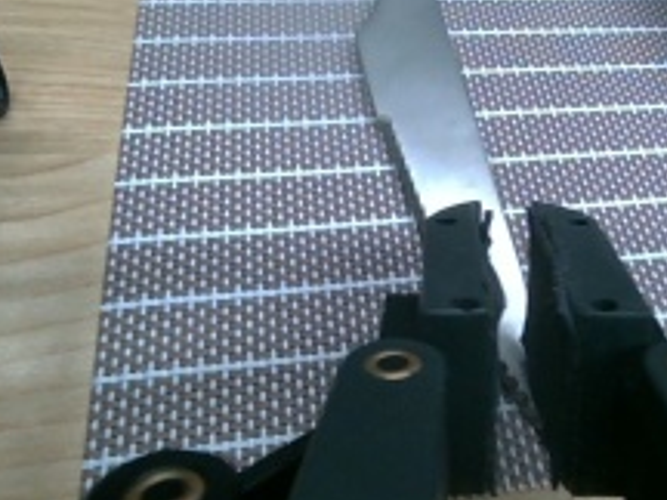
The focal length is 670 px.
Query: Point (10, 455) or point (393, 365), which one's closer?
Result: Of point (393, 365) and point (10, 455), the lower depth value goes to point (393, 365).
Query: Point (146, 205) or point (390, 390), which one's closer?
Result: Of point (390, 390) and point (146, 205), the lower depth value goes to point (390, 390).
Query: From this vantage point, how far off is point (384, 291) in m?
Result: Measured from the camera, point (384, 291) is 0.120 metres away.
Query: I want to know how far point (390, 390) is from point (183, 229). Report lengths in m.
Result: The distance separating point (390, 390) and point (183, 229) is roughly 0.070 metres.
Query: What is the distance between the camera and point (183, 229) in m?
Result: Point (183, 229) appears at a camera distance of 0.128 metres.
Query: Let me know the depth of point (115, 146). Report lengths in m.
Result: Along the camera's viewing axis, point (115, 146) is 0.138 metres out.
